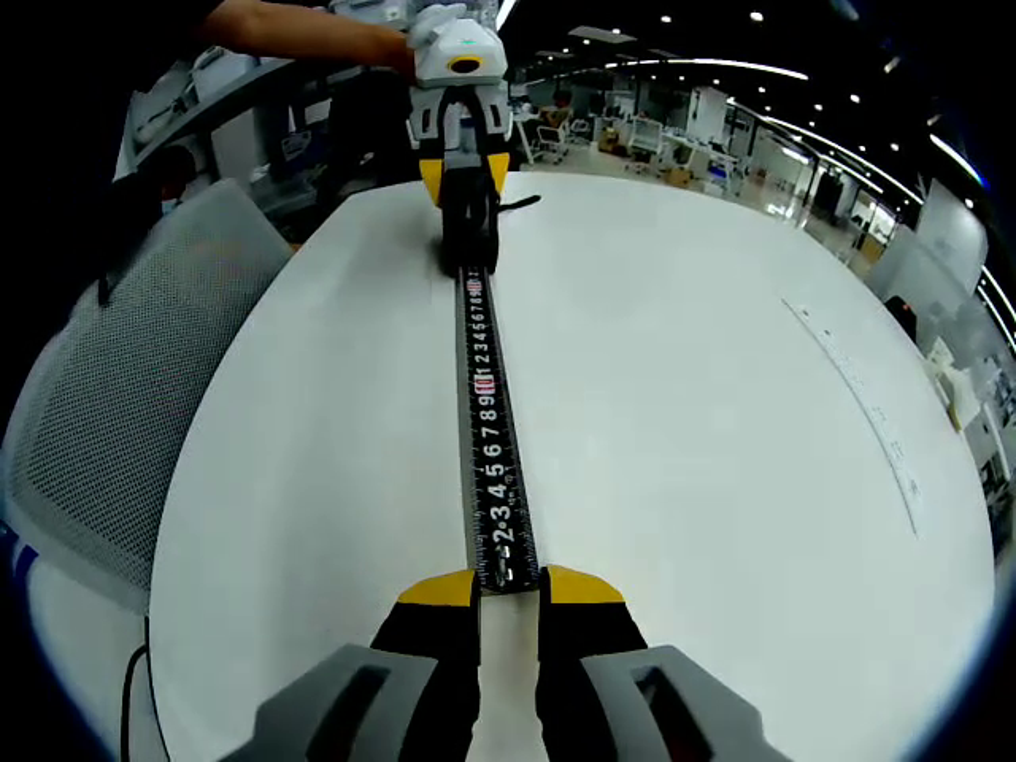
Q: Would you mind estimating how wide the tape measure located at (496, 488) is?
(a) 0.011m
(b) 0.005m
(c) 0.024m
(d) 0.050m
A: c
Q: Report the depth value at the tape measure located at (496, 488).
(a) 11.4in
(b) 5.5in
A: b
